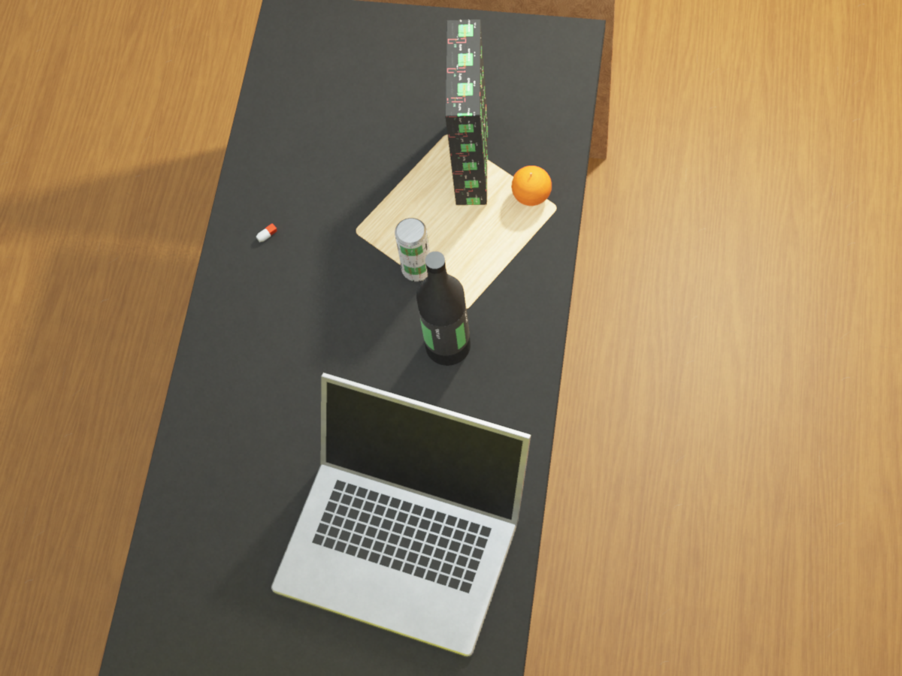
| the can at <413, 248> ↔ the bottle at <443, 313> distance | 0.2 m |
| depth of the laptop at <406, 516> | 2.4 m |
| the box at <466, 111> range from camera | 2.4 m |
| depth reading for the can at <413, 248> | 2.5 m |
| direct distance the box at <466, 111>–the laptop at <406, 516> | 0.6 m |
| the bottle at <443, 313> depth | 2.4 m |
